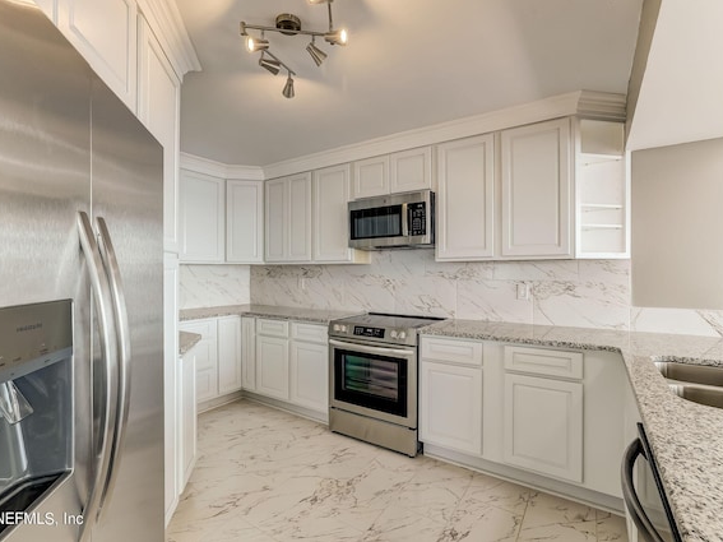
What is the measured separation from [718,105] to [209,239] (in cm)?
380

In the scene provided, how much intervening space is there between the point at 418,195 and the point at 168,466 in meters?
2.33

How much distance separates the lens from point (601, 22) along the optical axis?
169 centimetres

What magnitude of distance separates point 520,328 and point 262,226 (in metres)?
2.72

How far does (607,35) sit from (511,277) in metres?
1.61

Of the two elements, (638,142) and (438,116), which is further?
(438,116)

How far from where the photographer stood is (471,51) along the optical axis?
1917 mm

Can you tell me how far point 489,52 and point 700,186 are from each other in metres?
1.58

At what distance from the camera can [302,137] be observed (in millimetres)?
3141

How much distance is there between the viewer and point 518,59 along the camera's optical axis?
2001 mm

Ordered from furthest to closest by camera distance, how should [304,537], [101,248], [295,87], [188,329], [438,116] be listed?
1. [188,329]
2. [438,116]
3. [295,87]
4. [304,537]
5. [101,248]

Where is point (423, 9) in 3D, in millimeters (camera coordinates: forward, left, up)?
(1597, -260, 1098)

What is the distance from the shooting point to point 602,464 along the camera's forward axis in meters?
2.11

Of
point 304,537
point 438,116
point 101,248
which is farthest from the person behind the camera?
point 438,116

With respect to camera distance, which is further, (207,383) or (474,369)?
(207,383)

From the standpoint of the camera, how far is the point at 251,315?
12.2 ft

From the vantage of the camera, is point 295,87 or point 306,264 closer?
point 295,87

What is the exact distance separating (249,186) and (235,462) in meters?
2.66

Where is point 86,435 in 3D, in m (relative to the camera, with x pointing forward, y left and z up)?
(0.77, 0.57, -0.34)

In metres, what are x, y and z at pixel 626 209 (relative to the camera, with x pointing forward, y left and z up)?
(2.39, -1.64, 0.38)

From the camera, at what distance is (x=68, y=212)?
28.0 inches

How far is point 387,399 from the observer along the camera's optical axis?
284 centimetres

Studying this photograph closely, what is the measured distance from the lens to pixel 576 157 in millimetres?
2419
